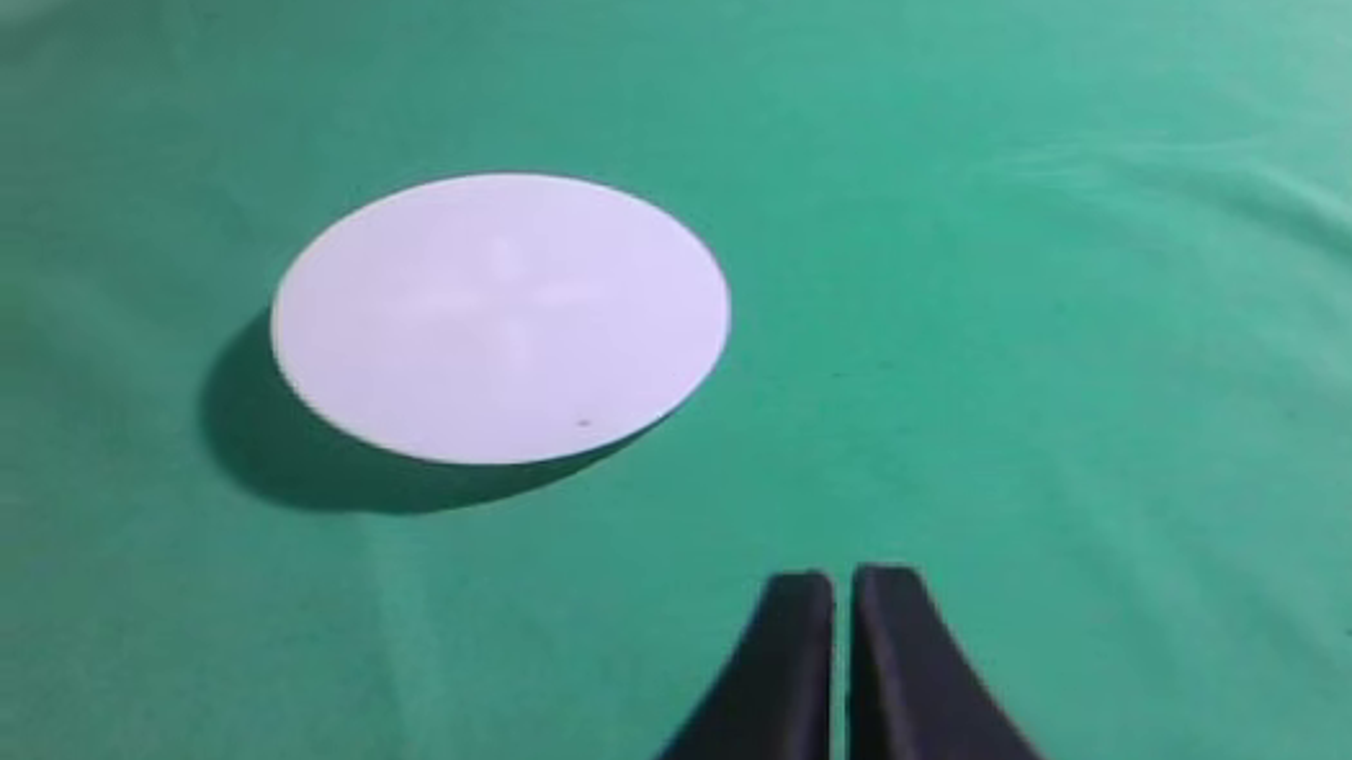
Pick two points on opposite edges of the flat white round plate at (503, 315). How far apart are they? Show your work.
True size ≈ 11.9 cm
Edges: (271, 319), (730, 319)
Size in pixels = 730 - 271 = 459 px
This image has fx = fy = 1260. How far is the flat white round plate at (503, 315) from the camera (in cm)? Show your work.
Depth = focal length * true size / size in pixels = 1260 * 11.9 / 459 = 32.7 cm
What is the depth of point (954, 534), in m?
0.286
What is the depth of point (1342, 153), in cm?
39.4
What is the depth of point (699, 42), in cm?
47.2
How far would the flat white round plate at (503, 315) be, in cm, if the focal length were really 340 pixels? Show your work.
Depth = focal length * true size / size in pixels = 340 * 11.9 / 459 = 8.8 cm
